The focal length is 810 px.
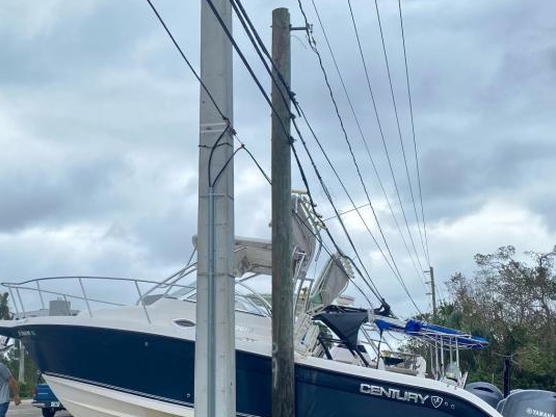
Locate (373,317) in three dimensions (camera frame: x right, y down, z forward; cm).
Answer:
(136, 156, 1181)

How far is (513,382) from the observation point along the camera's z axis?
29.5 meters

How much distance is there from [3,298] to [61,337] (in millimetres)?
48863

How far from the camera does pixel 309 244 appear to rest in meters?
12.0

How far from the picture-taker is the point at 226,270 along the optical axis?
27.3 ft

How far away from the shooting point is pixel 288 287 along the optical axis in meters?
10.2

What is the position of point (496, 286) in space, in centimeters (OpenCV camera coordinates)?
(1038, 373, 4001)

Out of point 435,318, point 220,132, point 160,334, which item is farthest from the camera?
point 435,318

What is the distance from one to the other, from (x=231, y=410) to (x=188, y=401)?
8.13ft

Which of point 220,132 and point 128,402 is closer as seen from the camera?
point 220,132

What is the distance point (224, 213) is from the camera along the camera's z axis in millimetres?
8484

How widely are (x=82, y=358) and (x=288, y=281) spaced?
3087 mm

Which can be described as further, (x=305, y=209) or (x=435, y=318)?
(x=435, y=318)

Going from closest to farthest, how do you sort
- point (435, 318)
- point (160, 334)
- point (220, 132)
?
point (220, 132)
point (160, 334)
point (435, 318)

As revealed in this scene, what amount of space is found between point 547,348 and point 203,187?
2778 centimetres

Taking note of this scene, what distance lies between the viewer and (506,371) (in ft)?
46.8

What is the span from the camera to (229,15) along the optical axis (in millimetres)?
8882

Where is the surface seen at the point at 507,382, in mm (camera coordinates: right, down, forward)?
(3937, 2993, 14425)

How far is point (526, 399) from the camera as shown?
11747 mm

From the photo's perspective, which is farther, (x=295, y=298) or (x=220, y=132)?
(x=295, y=298)

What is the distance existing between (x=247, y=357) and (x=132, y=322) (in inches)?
63.1

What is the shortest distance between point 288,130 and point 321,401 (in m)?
3.58

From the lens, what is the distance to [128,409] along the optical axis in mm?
10657
